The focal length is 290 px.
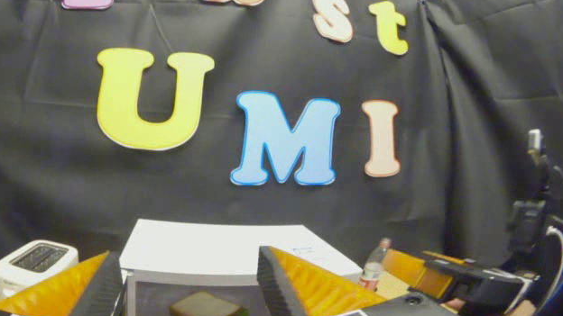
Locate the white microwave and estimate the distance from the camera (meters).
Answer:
(230,241), 0.573 meters

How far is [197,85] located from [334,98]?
0.477 m

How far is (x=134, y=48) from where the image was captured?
72.1 centimetres

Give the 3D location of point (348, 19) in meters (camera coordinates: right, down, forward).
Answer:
(0.322, -0.619, 1.051)

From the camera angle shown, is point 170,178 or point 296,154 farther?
point 296,154

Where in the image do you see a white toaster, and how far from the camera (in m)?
(32,260), 0.399 m

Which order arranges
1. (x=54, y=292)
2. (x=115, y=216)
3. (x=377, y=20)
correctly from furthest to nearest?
(x=377, y=20) → (x=115, y=216) → (x=54, y=292)

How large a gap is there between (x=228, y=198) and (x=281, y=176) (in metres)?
0.180

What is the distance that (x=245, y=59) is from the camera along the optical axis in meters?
0.866

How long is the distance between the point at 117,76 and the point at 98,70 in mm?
65

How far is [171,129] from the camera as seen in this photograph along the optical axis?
752mm

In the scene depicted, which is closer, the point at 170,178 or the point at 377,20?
the point at 170,178

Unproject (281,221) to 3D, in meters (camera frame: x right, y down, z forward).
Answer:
(0.007, 0.225, 0.898)

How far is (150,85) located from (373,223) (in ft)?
3.078

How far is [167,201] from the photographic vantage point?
2.470 feet

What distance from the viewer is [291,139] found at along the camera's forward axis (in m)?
0.908

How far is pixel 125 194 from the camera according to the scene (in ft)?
2.289

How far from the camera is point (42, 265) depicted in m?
0.401

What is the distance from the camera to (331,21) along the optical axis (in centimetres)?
101.2
